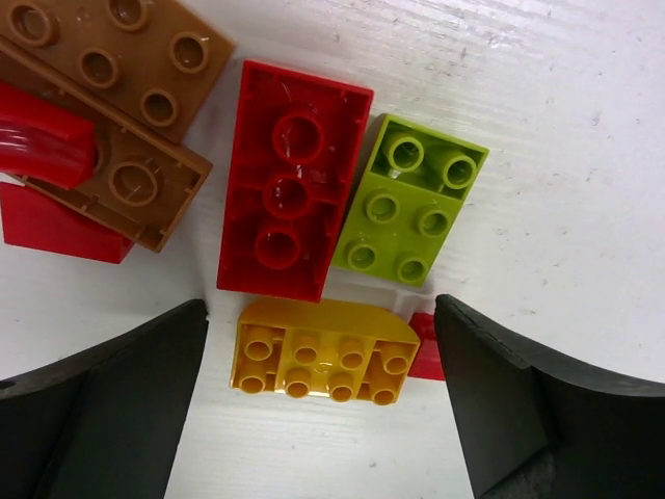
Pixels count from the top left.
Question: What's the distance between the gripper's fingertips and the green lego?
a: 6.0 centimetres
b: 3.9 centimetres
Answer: a: 6.0 centimetres

